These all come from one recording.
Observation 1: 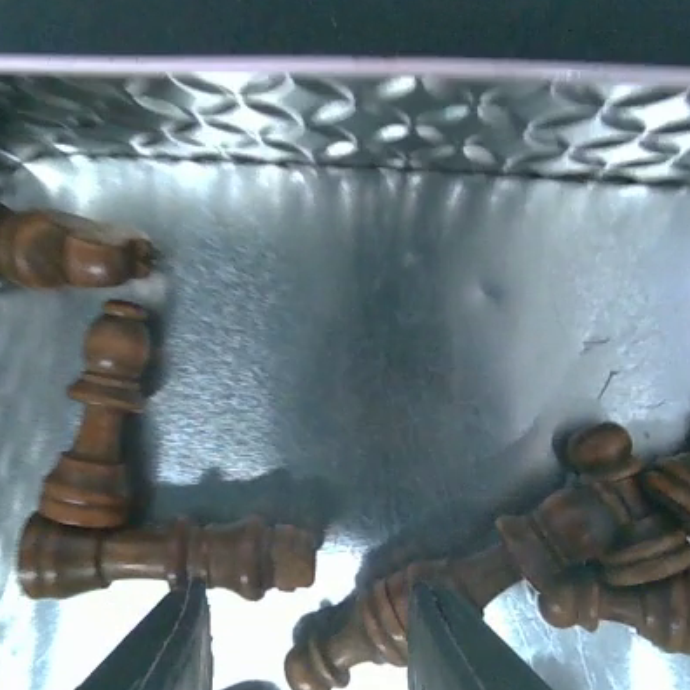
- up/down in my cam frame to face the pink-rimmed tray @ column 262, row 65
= up
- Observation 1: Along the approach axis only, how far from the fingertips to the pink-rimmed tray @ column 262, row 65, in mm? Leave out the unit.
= 28
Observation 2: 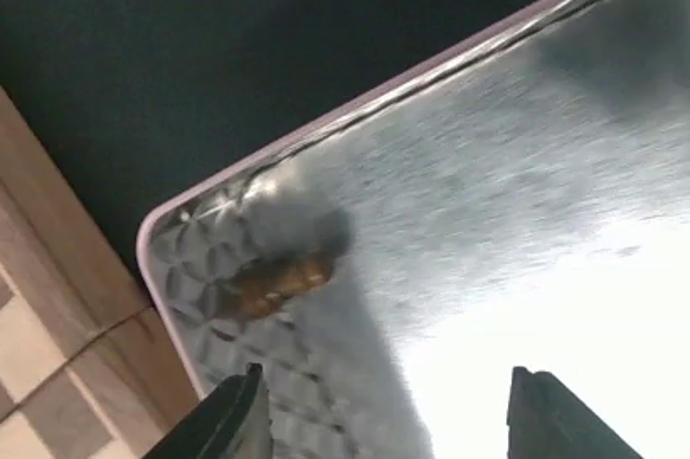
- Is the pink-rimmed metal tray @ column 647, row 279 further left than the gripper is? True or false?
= False.
